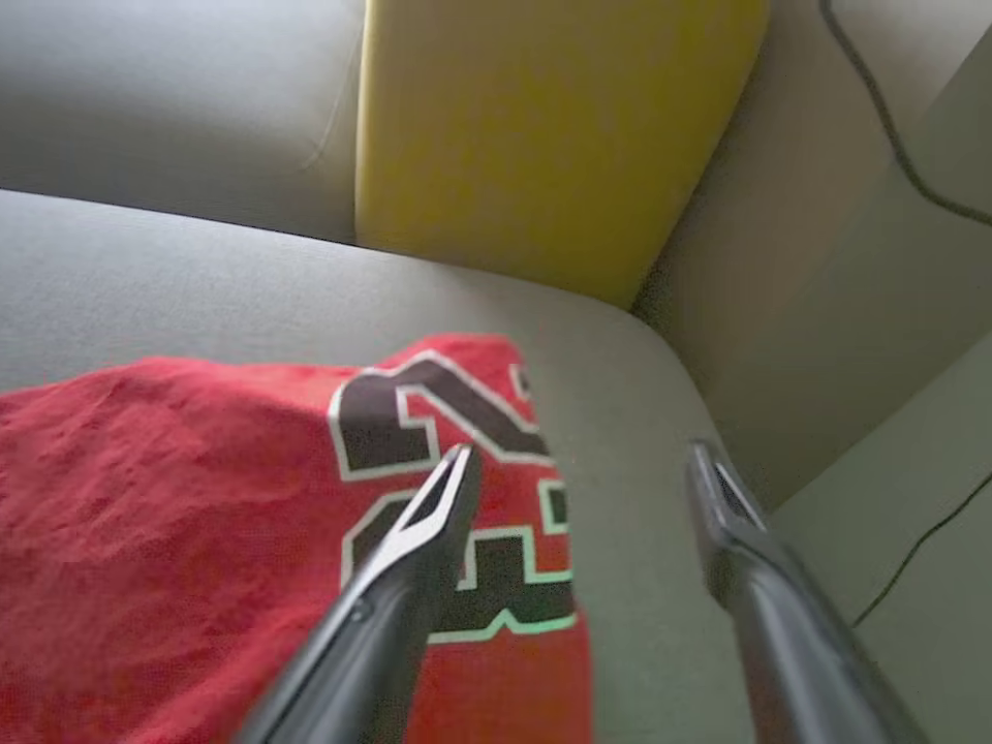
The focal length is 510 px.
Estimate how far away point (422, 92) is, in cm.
35.6
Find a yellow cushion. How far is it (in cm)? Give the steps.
Pixel: (547, 104)
Endpoints: (358, 143), (710, 153)
Size in the image = sqrt((710 - 358)^2 + (153 - 143)^2) = 352 px
Physical size ≈ 27.4 cm
Depth = focal length * physical size / size in the image = 510 * 27.4 / 352 = 39.7 cm
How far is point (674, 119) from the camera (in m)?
0.381
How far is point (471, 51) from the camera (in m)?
0.341
